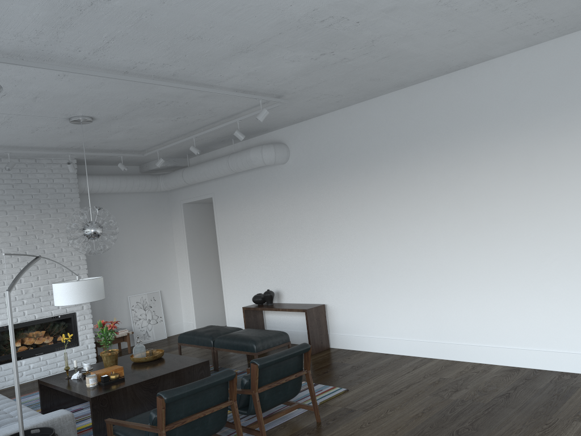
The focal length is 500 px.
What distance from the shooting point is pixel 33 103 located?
4.93 m

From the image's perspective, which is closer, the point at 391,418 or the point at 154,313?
the point at 391,418

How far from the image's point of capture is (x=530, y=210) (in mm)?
5085

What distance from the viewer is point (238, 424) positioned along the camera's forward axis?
382 cm

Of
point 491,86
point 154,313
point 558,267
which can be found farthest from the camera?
point 154,313

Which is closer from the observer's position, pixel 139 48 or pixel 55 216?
pixel 139 48

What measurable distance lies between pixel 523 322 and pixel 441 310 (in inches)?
36.0

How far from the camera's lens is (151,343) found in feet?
29.4

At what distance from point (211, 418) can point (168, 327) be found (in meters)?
5.96

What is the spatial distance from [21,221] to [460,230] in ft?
19.8

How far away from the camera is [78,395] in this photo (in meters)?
4.72

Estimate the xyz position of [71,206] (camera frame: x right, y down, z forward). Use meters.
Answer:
(-3.40, -0.18, 7.81)

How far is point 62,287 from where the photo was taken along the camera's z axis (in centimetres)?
440

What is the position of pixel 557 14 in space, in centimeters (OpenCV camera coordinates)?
(223, -170, 421)

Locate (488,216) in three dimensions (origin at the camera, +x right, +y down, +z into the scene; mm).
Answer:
(2119, -21, 5392)

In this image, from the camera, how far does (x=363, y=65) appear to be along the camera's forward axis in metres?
4.97

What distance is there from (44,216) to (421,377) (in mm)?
5769

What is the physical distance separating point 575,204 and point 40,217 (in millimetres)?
6959

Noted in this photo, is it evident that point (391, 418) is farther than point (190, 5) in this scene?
Yes

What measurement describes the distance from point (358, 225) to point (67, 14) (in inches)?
171

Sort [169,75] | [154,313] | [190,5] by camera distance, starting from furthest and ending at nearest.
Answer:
[154,313] → [169,75] → [190,5]

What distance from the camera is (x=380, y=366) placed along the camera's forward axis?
5.86 meters

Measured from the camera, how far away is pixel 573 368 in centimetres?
488
